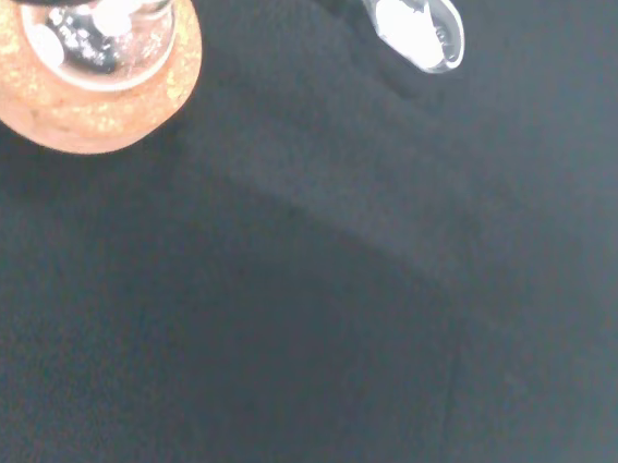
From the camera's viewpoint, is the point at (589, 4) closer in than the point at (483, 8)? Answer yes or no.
No

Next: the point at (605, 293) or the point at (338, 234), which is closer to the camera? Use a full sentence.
Depth-wise, of the point at (605, 293) and the point at (338, 234), the nearer is the point at (338, 234).

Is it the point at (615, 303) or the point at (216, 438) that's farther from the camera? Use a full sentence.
Of the point at (615, 303) and the point at (216, 438), the one sitting further away is the point at (615, 303).

